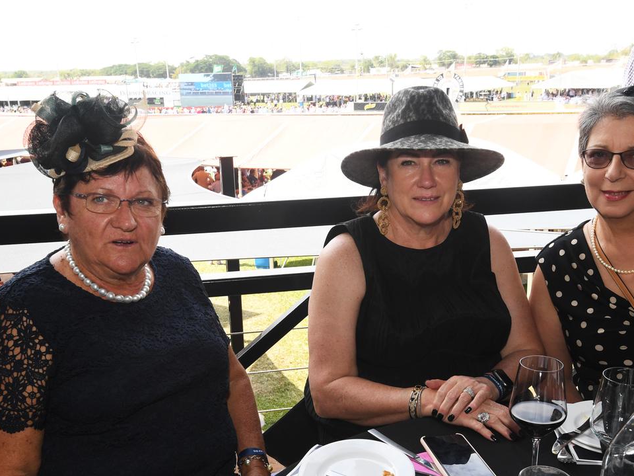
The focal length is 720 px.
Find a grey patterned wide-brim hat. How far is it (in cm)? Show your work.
Location: (421, 134)
Edges: (342, 161), (499, 153)
Apparent size = sqrt((499 - 342)^2 + (161 - 153)^2) = 157 px
Physical size: about 34.1 cm
Depth = focal length * physical size / apparent size = 720 * 34.1 / 157 = 156.4 cm
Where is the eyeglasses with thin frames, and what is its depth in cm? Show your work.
Location: (117, 201)
Edges: (71, 195), (162, 207)
Apparent size = sqrt((162 - 71)^2 + (207 - 195)^2) = 92 px
Physical size: about 15.3 cm
Depth = focal length * physical size / apparent size = 720 * 15.3 / 92 = 119.7 cm
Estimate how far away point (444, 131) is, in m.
1.533
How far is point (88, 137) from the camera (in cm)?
116.0
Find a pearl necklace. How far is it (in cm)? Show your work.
Location: (101, 288)
Edges: (69, 266), (144, 295)
Apparent size = sqrt((144 - 69)^2 + (295 - 266)^2) = 80 px
Physical size: about 13.7 cm
Depth = focal length * physical size / apparent size = 720 * 13.7 / 80 = 123.3 cm
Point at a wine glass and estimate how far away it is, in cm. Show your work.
Location: (539, 399)
Edges: (539, 356), (542, 473)
Apparent size = sqrt((542 - 539)^2 + (473 - 356)^2) = 117 px
Physical size: about 16.7 cm
Depth = focal length * physical size / apparent size = 720 * 16.7 / 117 = 102.8 cm
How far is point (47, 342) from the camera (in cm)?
110.5
